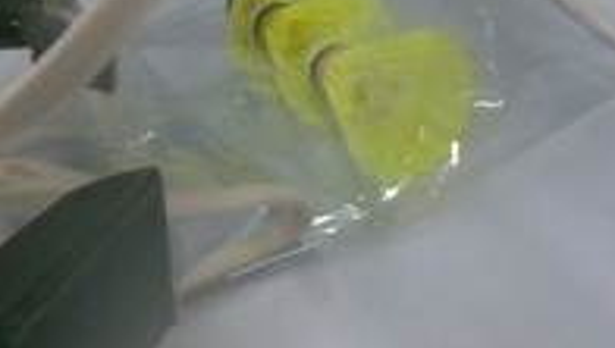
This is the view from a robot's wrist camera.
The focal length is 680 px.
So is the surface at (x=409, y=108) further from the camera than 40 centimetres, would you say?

nope

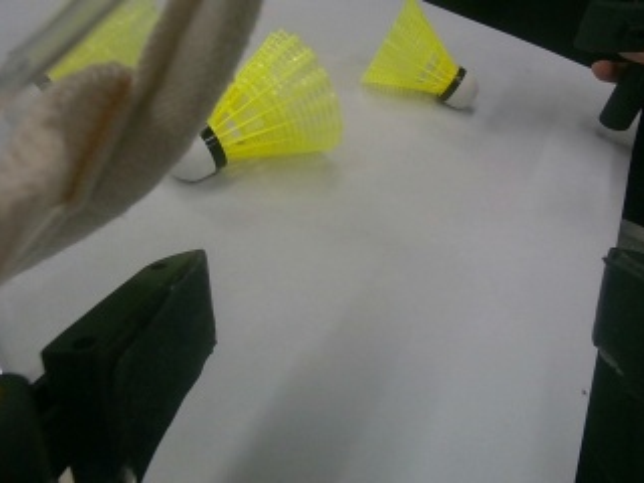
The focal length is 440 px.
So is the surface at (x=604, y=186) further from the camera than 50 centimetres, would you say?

nope

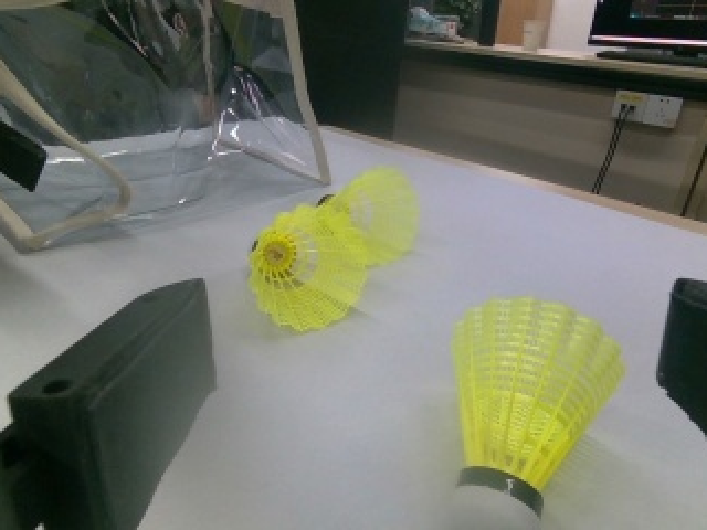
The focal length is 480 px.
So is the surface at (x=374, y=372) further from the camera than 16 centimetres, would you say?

yep

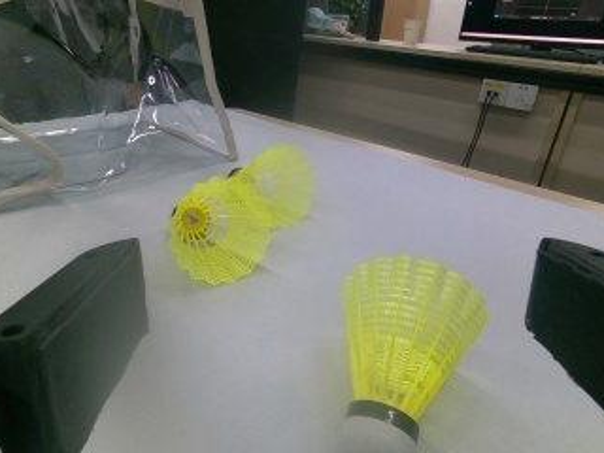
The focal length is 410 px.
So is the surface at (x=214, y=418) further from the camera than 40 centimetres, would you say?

nope

